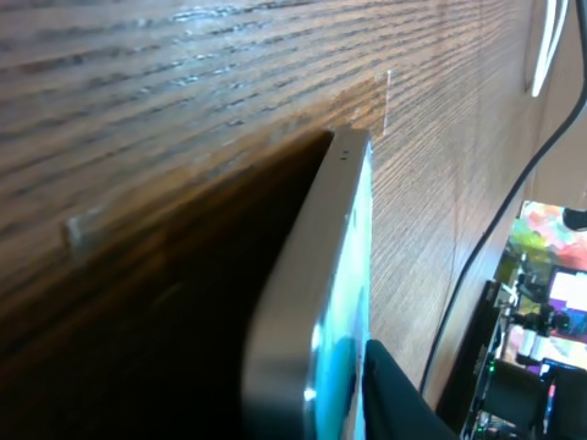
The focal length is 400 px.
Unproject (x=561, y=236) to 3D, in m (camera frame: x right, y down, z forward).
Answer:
(1.508, 0.093, 2.089)

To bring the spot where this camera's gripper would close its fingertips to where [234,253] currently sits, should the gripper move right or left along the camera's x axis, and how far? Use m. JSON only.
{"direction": "left", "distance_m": 0.018}

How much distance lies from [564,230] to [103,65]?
253.9cm

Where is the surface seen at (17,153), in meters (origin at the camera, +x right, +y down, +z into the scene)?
(-0.027, -0.007, 0.042)

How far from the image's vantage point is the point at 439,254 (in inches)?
8.68

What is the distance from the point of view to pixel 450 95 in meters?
0.165

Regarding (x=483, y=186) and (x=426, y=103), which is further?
(x=483, y=186)

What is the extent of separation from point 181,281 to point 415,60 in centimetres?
10.1

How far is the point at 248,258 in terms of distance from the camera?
0.249ft

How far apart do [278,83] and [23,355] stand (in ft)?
0.177

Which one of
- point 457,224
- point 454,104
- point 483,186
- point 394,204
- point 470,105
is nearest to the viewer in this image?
point 394,204

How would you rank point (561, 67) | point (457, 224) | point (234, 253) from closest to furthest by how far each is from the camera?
point (234, 253) < point (457, 224) < point (561, 67)

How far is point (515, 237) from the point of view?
222.9 centimetres

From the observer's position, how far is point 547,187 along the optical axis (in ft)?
2.532

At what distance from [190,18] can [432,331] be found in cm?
25.4

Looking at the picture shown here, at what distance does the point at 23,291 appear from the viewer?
0.045 meters

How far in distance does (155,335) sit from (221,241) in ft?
0.058

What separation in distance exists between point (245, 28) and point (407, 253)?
0.409 ft

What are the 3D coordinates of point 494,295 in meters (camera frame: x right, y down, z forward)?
(0.271, 0.101, 0.510)

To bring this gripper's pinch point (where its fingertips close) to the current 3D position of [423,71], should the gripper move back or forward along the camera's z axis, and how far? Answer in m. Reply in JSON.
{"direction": "forward", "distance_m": 0.036}

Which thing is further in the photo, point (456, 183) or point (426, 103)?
point (456, 183)

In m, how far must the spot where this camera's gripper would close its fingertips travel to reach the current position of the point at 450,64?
0.126

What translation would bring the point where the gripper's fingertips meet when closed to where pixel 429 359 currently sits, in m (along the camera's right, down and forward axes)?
(0.089, 0.065, 0.177)

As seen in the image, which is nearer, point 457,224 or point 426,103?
point 426,103

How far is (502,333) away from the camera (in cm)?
49.9

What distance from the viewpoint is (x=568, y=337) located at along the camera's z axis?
85.29 inches

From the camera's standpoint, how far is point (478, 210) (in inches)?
12.14
